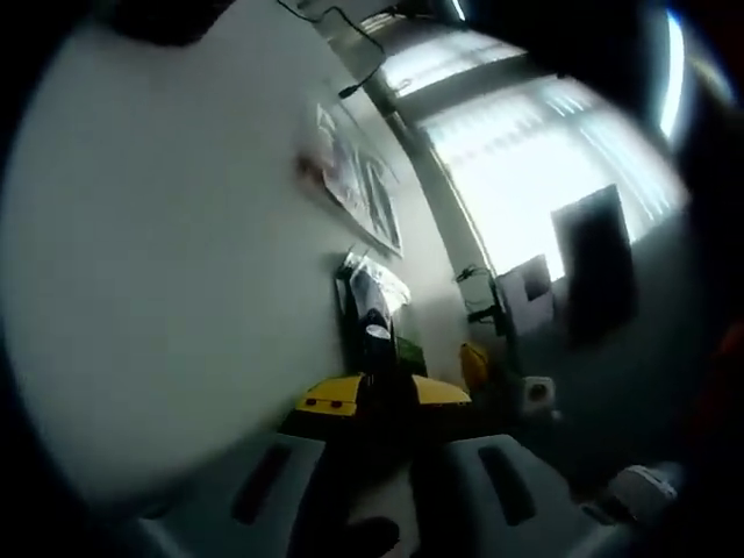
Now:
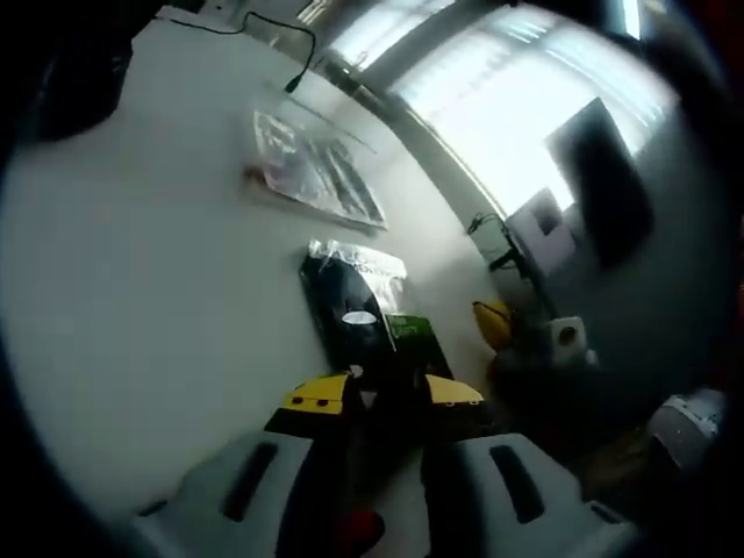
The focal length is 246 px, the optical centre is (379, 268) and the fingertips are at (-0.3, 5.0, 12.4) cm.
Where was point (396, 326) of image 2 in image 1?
[402, 347]
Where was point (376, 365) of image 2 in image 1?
[385, 380]
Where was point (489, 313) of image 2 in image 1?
[476, 357]
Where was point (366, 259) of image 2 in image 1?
[387, 280]
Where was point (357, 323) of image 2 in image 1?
[376, 336]
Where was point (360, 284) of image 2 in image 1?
[381, 301]
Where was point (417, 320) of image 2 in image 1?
[415, 347]
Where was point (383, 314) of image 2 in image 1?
[394, 333]
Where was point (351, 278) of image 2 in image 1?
[375, 294]
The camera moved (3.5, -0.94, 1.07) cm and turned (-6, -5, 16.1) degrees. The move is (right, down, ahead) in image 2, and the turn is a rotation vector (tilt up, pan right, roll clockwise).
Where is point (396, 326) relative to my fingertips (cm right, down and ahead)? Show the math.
In image 1: (402, 347)
Lens distortion: small
With the camera's turn undone = (402, 347) rotated by (6, 5, -16.1) degrees = (440, 308)
Disparity in x = 440 - 396 = 44 px
Pixels from centre = 440 - 379 = 61 px
Depth = (focal length × move right - pixels from centre × move ahead) / disparity = (246 × 3.5 - 61 × 1.07) / 44 = (861 - 65.27) / 44 = 795.73 / 44 = 18.1 cm
Right of the camera = (x - centre x) × depth / focal length = (396 - 379) × 18.1 / 246 = 1.3 cm
Down from the camera = (y - centre y) × depth / focal length = (326 - 268) × 18.1 / 246 = 4.3 cm
From the fingertips = (right, down, depth) - fingertips = (1.3, 4.3, 18.1) - (-0.3, 5.0, 12.4) = (1.6, -0.7, 5.7) cm
Between the fingers? no
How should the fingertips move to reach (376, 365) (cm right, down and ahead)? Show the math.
In image 1: (385, 380)
Lens distortion: small
With the camera's turn undone = (385, 380) rotated by (6, 5, -16.1) degrees = (432, 343)
Disparity in x = 432 - 376 = 56 px
Pixels from centre = 432 - 379 = 53 px
Depth = (focal length × move right - pixels from centre × move ahead) / disparity = (246 × 3.5 - 53 × 1.07) / 56 = (861 - 56.71) / 56 = 804.29 / 56 = 14.4 cm
Right of the camera ≈ -0.2 cm
Down from the camera ≈ 6.0 cm
From the fingertips = (right, down, depth) - fingertips = (-0.2, 6.0, 14.4) - (-0.3, 5.0, 12.4) = (0.1, 1.0, 2.0) cm
Between the fingers? no
